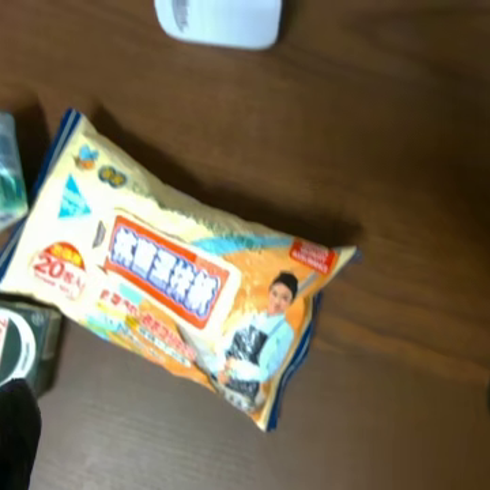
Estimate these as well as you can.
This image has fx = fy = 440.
The camera is separated from the dark green packet at (2, 346) by 11 in.
Distance from the fingertips to the large orange-and-white snack bag at (187, 291): 7 in.
Laterally, the dark green packet at (2, 346) lies away from the gripper tips by 6 in to the left.
